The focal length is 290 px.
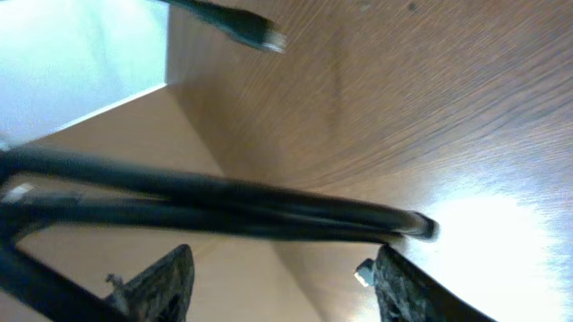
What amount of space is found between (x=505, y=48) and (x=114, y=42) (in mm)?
589

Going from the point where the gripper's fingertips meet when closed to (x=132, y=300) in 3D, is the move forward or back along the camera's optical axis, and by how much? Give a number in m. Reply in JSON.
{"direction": "back", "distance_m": 0.031}

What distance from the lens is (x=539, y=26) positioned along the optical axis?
0.17 meters

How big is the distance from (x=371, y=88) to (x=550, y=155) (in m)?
0.14

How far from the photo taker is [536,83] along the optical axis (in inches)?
7.18

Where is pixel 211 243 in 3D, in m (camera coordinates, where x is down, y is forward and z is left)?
(0.210, 0.725, 0.181)

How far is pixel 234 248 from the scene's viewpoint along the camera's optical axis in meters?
0.74

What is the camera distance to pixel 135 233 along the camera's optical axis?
0.67m

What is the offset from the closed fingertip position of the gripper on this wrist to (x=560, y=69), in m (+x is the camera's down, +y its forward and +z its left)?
(-0.089, 0.077, -0.164)

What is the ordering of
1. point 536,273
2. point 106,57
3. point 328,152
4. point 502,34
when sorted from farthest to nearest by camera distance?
point 106,57 > point 328,152 > point 536,273 > point 502,34

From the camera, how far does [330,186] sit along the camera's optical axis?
41.9 cm

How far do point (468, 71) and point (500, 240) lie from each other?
15.6 cm

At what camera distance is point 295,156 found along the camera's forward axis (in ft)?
1.48

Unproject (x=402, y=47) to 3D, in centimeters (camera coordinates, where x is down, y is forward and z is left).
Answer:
(-9.2, 23.7, -9.7)

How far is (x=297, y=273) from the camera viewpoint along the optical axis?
2.402 ft

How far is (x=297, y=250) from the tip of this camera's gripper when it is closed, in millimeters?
583

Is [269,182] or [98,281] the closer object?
[269,182]

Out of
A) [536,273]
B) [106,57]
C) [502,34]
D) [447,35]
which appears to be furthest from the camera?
[106,57]

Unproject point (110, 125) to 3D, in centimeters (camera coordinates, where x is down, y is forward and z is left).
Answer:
(-8.4, 71.5, 42.9)

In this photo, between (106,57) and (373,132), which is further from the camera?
(106,57)

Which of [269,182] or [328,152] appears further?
[269,182]

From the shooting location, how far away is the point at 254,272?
0.75 meters

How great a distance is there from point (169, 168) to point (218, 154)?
132 millimetres

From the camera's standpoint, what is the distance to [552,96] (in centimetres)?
18.0

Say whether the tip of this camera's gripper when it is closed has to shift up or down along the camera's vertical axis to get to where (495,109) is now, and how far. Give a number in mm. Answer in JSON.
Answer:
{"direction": "up", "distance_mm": 71}

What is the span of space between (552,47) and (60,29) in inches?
22.84

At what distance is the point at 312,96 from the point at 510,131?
203 mm
